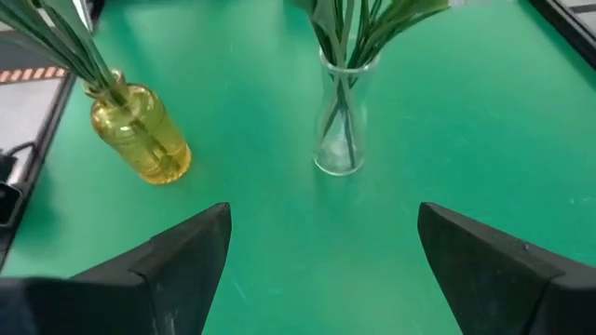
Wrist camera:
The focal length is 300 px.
<question>please estimate depth for the vase at pixel (131,121)
Roughly is fine.</question>
<answer>11 inches</answer>
